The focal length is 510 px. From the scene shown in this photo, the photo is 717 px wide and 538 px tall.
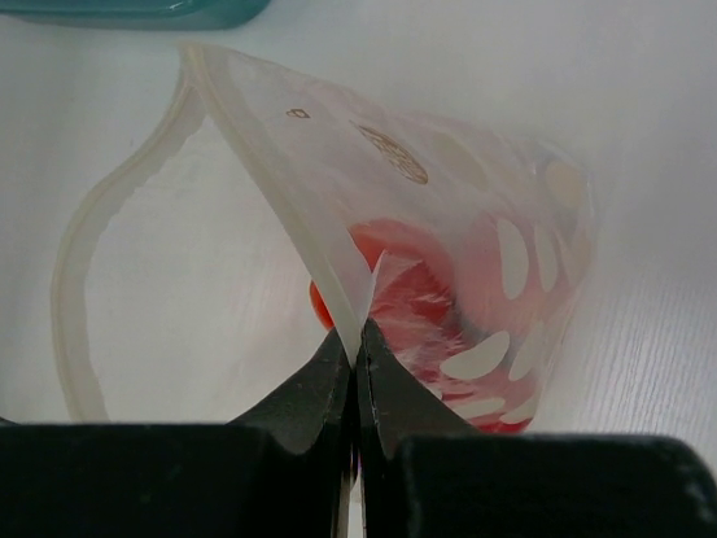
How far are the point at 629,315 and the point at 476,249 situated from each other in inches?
4.27

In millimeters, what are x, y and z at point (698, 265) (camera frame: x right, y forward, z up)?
(207, 302, 2)

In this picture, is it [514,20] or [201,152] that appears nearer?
[514,20]

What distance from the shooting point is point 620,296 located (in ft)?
1.034

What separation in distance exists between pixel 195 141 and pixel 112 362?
0.202 m

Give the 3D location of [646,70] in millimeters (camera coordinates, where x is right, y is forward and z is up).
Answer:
(185, 317, 128)

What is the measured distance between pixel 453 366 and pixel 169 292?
25.6 centimetres

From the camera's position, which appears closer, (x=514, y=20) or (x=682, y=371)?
(x=682, y=371)

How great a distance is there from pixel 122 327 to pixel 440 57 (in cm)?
34.0

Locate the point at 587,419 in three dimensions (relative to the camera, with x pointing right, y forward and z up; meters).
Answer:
(0.145, 0.318, -0.095)

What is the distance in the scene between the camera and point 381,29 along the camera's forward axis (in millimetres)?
376

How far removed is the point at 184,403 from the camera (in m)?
0.415

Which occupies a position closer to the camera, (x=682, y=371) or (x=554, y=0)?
(x=682, y=371)

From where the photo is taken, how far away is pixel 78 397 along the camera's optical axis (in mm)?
451

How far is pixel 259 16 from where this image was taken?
411 mm

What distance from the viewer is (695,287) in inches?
11.90

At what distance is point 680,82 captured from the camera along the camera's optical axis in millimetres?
311

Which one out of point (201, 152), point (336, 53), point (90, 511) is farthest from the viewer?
point (201, 152)

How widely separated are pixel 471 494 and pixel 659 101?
358 mm

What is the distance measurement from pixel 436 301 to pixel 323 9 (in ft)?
0.842

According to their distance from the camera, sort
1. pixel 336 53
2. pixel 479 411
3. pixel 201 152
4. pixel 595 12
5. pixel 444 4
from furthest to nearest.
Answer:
1. pixel 201 152
2. pixel 336 53
3. pixel 444 4
4. pixel 595 12
5. pixel 479 411

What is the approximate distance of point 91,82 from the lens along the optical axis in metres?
0.463

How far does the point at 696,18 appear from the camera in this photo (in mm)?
310
